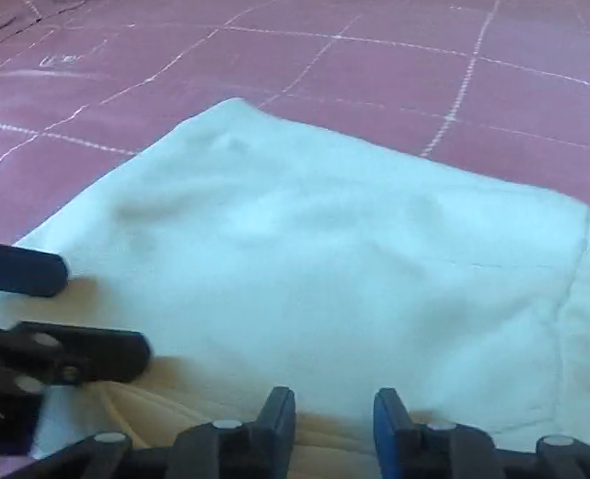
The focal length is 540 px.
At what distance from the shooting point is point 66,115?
0.45 meters

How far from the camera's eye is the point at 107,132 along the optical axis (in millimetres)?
412

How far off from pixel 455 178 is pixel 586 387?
127 millimetres

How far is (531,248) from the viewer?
0.634 feet

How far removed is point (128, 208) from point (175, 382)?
0.12 meters

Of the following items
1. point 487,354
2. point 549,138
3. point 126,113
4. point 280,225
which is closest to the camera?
point 487,354

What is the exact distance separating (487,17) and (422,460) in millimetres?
734

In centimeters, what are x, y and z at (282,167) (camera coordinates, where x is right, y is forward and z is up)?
(-0.6, 27.2, 3.7)

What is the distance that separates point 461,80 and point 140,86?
309 millimetres

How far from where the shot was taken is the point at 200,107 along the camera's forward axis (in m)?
0.45

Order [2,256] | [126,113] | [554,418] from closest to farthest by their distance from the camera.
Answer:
[554,418] → [2,256] → [126,113]

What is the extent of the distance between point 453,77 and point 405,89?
0.191 feet

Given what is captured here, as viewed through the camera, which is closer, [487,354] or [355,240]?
[487,354]

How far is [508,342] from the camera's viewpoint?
6.31 inches

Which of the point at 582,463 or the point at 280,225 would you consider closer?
the point at 582,463

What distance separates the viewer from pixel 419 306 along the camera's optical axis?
0.585 feet

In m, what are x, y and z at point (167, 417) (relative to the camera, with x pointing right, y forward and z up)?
(-0.038, 0.150, -0.052)

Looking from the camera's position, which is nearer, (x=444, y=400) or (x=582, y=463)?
(x=582, y=463)

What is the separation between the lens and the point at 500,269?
18.7cm

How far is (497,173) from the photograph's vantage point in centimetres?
34.0

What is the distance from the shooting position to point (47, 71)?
58.5cm

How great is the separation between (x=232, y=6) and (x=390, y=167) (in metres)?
0.56

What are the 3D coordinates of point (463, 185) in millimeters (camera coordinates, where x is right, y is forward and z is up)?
(77, 238, 26)
